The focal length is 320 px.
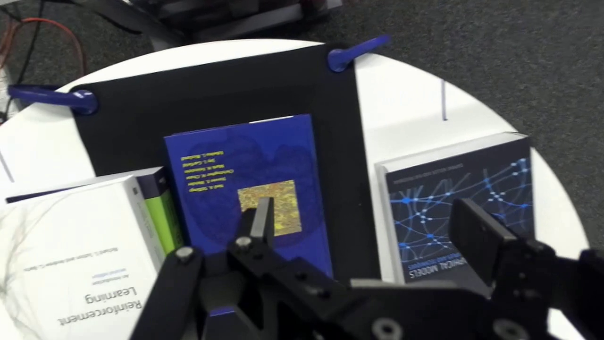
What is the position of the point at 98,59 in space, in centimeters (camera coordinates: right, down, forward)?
(-65.0, -36.0, 106.0)

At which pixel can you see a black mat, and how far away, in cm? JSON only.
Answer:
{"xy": [222, 94], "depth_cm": 42.4}

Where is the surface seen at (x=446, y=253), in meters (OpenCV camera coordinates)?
(0.215, 0.121, 0.466)

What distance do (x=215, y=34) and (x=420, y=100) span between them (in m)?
0.766

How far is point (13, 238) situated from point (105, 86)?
0.203 metres

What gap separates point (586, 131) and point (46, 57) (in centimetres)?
200.6

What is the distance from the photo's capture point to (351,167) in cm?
46.8

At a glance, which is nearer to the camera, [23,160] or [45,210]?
[45,210]

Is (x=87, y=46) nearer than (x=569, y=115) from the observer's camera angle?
Yes

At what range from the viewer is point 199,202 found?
418 mm

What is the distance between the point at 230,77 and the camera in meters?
0.421

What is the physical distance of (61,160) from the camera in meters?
0.425

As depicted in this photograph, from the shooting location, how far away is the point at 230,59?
41.6cm

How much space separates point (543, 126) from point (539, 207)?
0.994 meters

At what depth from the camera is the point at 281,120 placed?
0.408 meters

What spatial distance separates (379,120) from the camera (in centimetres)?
45.7

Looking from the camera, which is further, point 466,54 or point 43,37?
point 466,54

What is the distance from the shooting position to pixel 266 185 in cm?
42.2
